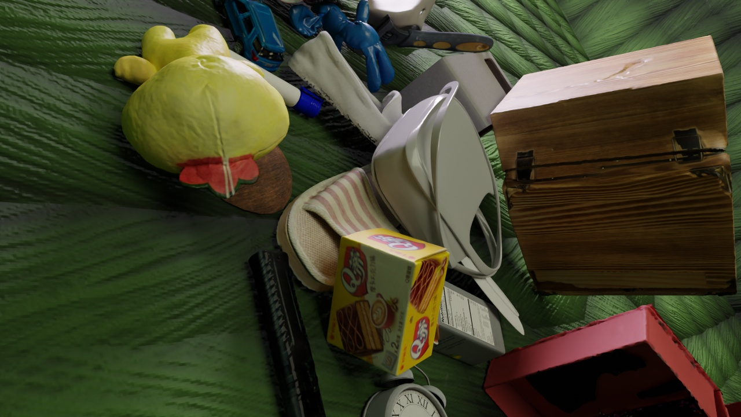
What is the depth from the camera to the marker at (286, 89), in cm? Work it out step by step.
Opposite edges: (230, 55), (322, 105)
Actual size parallel to the image plane ≈ 11.6 cm
Size in the image = √((322 − 230)² + (105 − 55)²) = 105 px
Focal length ≈ 530 px
Depth = focal length × actual size ÷ size in the image = 530 × 11.6 ÷ 105 = 58.6 cm
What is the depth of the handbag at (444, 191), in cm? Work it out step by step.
Opposite edges: (418, 102), (491, 277)
Actual size parallel to the image plane ≈ 22.4 cm
Size in the image = √((491 − 418)² + (277 − 102)²) = 190 px
Depth = focal length × actual size ÷ size in the image = 530 × 22.4 ÷ 190 = 62.5 cm
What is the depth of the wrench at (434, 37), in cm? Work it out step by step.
Opposite edges: (375, 26), (489, 50)
Actual size parallel to the image plane ≈ 18.5 cm
Size in the image = √((489 − 375)² + (50 − 26)²) = 116 px
Depth = focal length × actual size ÷ size in the image = 530 × 18.5 ÷ 116 = 84.5 cm
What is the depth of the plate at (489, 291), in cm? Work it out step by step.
Opposite edges: (464, 258), (525, 333)
Actual size parallel to the image plane ≈ 12.5 cm
Size in the image = √((525 − 464)² + (333 − 258)²) = 97 px
Depth = focal length × actual size ÷ size in the image = 530 × 12.5 ÷ 97 = 68.3 cm
